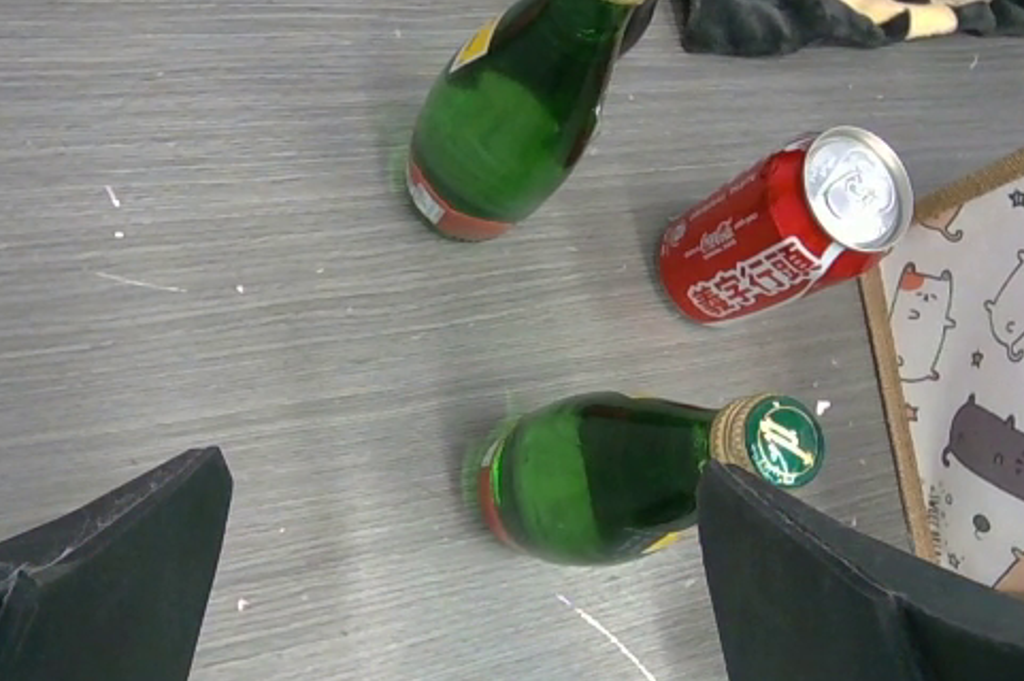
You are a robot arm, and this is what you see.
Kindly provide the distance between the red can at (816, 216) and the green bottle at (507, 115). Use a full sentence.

The red can at (816, 216) and the green bottle at (507, 115) sit about 13.0 centimeters from each other.

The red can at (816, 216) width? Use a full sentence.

The red can at (816, 216) is approximately 5.9 centimeters in width.

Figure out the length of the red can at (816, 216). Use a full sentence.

The estimated length of the red can at (816, 216) is 11.8 centimeters.

